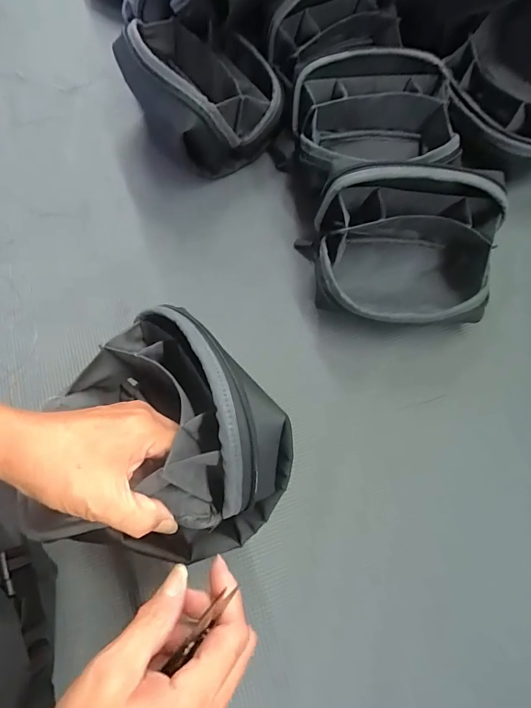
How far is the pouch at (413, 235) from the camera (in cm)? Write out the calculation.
Opposite edges: (294, 244), (493, 244)
Physical size ~ 18.5 cm
Apparent size = 493 - 294 = 199 px
Focal length ~ 410 px
Distance = focal length * physical size / apparent size = 410 * 18.5 / 199 = 38.1 cm
